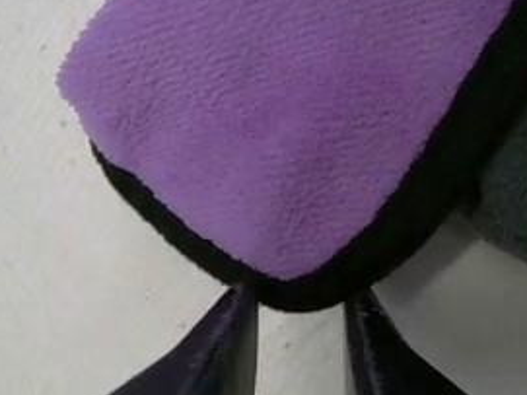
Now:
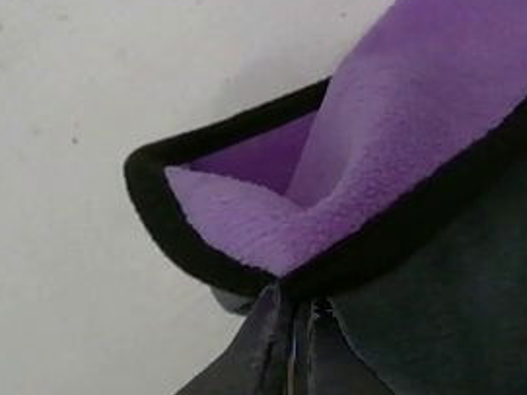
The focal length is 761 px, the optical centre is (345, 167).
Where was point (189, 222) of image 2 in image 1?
moved
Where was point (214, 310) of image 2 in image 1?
out of view
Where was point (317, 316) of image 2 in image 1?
on the gripper
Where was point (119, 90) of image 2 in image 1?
out of view
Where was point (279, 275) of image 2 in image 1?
on the gripper
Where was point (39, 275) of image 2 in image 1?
out of view
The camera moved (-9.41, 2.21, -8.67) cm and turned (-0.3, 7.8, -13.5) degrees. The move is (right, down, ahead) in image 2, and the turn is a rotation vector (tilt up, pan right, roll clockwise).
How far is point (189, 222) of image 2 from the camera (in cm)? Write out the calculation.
In image 1: it moved, so can't triangulate
Depth by eye ≈ 17.6 cm
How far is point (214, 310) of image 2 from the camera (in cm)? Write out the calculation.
In image 1: out of view, so can't triangulate
Depth by eye ≈ 28.9 cm
